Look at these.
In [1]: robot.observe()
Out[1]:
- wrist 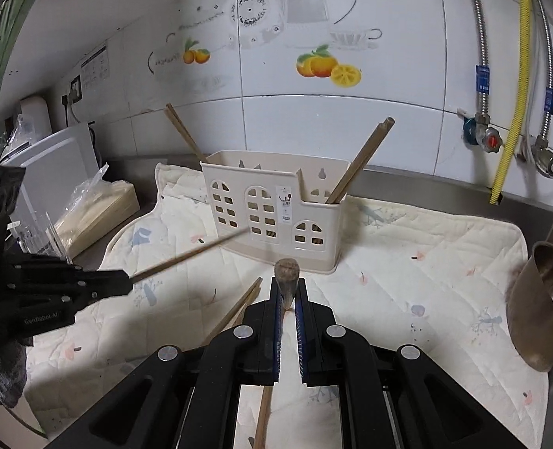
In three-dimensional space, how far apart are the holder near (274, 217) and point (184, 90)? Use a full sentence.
In the real scene, the holder near (274, 217) and point (184, 90) are separated by 332 millimetres, point to point.
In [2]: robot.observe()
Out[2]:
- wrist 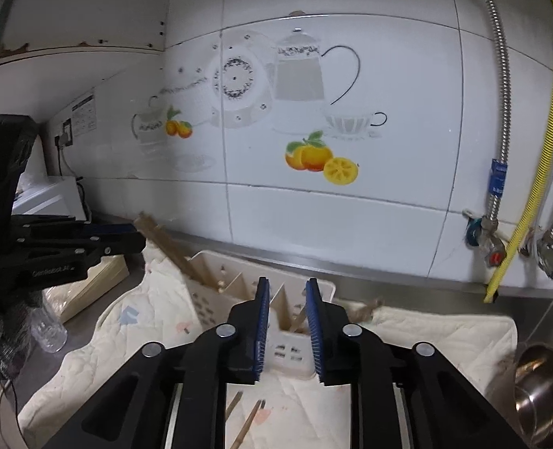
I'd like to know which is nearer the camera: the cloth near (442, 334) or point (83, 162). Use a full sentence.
Of the cloth near (442, 334) and point (83, 162), the lower depth value goes to the cloth near (442, 334).
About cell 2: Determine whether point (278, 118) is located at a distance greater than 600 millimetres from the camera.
nope
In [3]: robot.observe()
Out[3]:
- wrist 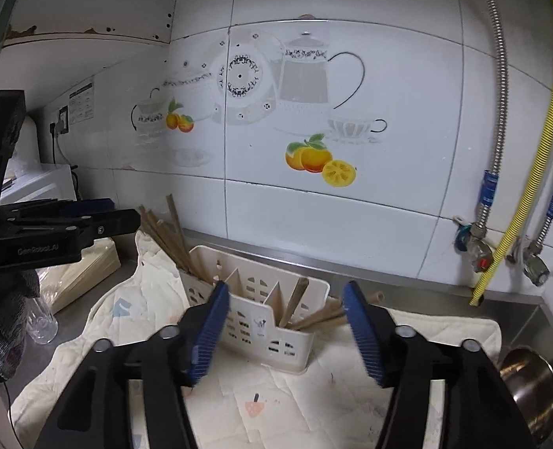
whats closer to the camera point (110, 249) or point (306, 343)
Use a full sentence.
Comparing how far point (110, 249) and point (306, 343) are from the camera, the nearer is point (306, 343).
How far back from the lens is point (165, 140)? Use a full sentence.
From where the picture was taken, point (165, 140) is about 391 millimetres away.
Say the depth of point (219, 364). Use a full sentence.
The picture puts point (219, 364) at a depth of 315 millimetres.
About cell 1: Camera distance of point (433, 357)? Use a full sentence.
Point (433, 357) sits 195 millimetres from the camera.
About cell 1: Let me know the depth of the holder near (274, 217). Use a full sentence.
The holder near (274, 217) appears at a camera distance of 304 millimetres.
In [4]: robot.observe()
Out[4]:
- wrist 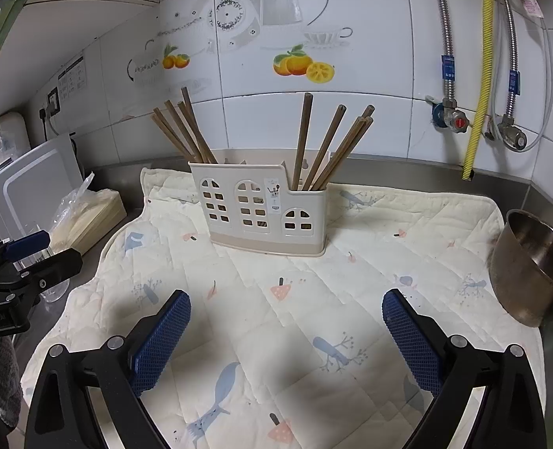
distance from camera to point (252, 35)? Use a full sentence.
The camera sees point (252, 35) at a depth of 316 millimetres.
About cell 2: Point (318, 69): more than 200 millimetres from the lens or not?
yep
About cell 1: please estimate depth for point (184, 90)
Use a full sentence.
Point (184, 90) is at a depth of 407 millimetres.
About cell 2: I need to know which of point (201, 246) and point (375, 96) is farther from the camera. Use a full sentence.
Of point (201, 246) and point (375, 96), the one farther from the camera is point (201, 246).
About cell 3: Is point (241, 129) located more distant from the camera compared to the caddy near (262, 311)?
yep
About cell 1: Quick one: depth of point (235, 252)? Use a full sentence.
Along the camera's viewing axis, point (235, 252) is 375 millimetres out.
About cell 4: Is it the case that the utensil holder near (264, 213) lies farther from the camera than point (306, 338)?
yep
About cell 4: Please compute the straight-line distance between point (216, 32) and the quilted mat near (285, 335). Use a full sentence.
Point (216, 32) and the quilted mat near (285, 335) sit about 484 millimetres from each other.
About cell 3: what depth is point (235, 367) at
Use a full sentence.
The camera is separated from point (235, 367) by 314 millimetres.
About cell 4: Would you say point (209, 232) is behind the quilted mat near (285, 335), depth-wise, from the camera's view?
yep
